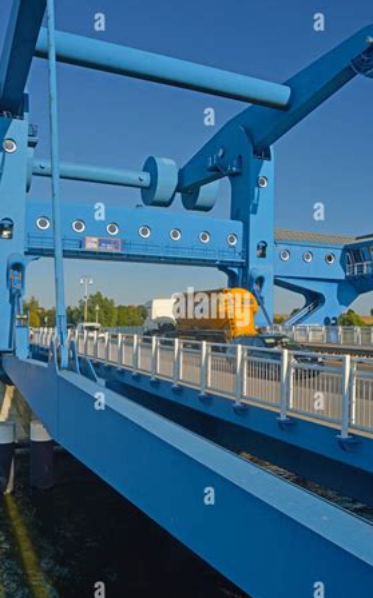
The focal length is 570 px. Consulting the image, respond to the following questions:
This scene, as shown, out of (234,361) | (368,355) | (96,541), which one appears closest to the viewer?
(234,361)

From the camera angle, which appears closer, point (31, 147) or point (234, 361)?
point (234, 361)

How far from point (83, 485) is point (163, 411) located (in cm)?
645

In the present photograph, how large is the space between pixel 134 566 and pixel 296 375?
6535 mm

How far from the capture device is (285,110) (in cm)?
2463

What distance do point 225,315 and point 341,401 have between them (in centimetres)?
1459

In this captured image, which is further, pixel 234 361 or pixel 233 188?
pixel 233 188

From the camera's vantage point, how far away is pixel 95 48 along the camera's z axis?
844 inches

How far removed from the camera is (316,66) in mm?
23174

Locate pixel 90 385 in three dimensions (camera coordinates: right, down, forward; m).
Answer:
(-1.68, 1.52, 9.90)

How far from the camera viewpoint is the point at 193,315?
24866 millimetres

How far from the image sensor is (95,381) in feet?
38.1

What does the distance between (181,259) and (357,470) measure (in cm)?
2085

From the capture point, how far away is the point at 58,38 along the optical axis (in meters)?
20.7

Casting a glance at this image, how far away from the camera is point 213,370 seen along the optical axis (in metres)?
11.1

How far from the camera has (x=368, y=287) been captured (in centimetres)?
3722

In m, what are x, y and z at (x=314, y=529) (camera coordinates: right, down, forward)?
(0.84, 1.52, 3.59)

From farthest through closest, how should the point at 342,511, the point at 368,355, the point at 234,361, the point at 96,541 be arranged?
the point at 368,355 → the point at 96,541 → the point at 234,361 → the point at 342,511

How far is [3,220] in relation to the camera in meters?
23.3

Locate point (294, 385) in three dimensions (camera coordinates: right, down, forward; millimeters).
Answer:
(1666, 1329, 8573)

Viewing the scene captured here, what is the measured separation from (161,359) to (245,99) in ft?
47.3

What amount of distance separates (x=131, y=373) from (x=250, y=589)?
10.3m
